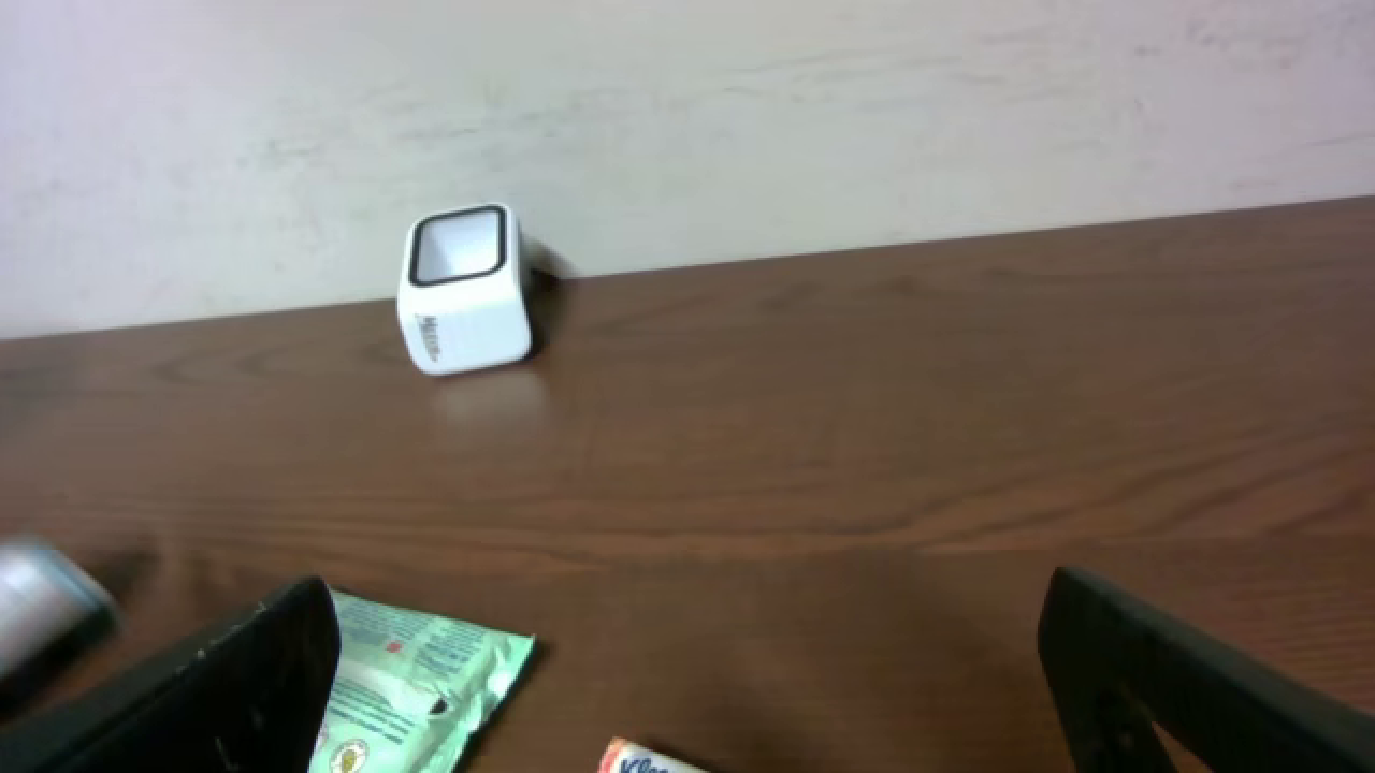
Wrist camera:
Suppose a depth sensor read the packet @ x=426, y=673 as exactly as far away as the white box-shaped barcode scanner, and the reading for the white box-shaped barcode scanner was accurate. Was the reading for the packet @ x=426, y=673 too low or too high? Too high
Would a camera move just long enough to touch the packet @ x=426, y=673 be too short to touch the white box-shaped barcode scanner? Yes
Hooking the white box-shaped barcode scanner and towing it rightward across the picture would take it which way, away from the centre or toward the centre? Toward the centre
